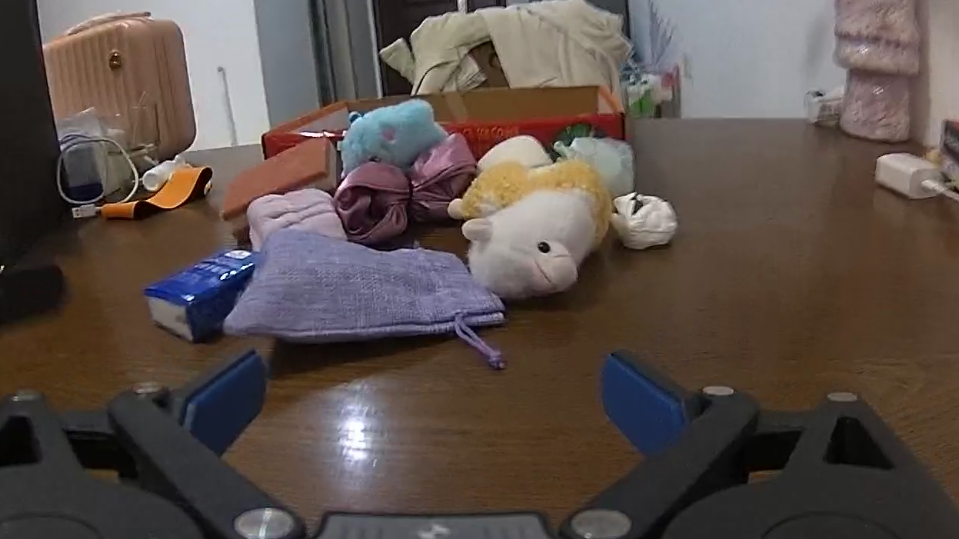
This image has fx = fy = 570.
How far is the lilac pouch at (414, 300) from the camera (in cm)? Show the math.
Real size ~ 13.0 cm
Edge pixels: (252, 280), (504, 312)
Size in pixels = sqrt((504 - 252)**2 + (312 - 280)**2) = 254 px
Depth = focal length * real size / size in pixels = 570 * 13.0 / 254 = 29.2 cm
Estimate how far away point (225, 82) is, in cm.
297.1
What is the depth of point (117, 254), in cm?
46.1
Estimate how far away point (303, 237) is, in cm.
31.7
